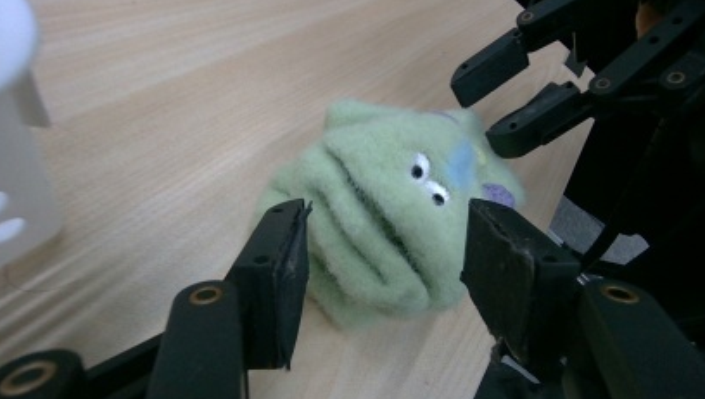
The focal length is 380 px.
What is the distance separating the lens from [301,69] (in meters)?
0.205

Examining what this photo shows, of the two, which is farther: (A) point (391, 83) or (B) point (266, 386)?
(A) point (391, 83)

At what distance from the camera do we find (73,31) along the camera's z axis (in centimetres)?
15.9

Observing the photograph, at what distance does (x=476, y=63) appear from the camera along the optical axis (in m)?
0.185

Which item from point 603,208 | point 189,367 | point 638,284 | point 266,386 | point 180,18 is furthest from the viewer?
point 603,208

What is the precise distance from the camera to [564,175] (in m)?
0.267

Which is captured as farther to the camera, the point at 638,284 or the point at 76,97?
the point at 638,284

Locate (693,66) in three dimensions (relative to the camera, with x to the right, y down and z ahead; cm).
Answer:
(12.5, -4.9, 13.5)

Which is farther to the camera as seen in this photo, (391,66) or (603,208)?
(603,208)

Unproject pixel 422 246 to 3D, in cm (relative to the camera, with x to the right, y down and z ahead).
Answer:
(2.3, 1.5, 12.2)

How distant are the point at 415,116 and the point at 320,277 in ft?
0.226

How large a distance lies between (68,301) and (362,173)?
99mm

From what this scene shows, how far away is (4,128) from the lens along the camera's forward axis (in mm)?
74

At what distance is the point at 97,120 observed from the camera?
0.477ft

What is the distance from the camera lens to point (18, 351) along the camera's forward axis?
0.105 metres

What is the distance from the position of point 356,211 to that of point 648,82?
0.126 meters

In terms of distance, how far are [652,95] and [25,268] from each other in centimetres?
22.8

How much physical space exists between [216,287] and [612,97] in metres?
0.161

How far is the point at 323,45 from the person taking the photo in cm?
22.3

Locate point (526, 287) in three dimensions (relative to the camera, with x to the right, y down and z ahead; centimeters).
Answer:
(3.3, 1.7, 7.0)

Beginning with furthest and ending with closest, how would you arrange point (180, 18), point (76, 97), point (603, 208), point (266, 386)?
point (603, 208)
point (180, 18)
point (76, 97)
point (266, 386)

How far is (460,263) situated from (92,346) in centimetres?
11.4

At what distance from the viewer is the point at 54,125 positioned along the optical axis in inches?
5.43
